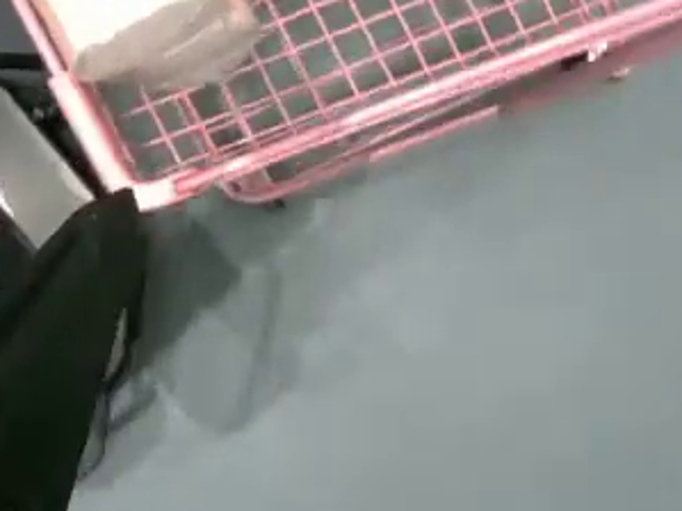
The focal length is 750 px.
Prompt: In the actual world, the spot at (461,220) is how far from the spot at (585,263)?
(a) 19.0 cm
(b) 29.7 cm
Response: a

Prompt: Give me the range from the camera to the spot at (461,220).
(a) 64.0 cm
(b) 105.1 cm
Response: b

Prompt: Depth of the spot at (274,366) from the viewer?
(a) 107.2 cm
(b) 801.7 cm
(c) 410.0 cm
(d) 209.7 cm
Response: a

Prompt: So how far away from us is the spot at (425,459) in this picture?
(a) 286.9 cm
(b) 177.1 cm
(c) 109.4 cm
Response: c

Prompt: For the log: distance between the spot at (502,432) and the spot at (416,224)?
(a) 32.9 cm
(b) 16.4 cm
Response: a

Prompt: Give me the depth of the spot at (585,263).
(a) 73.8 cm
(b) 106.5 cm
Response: b

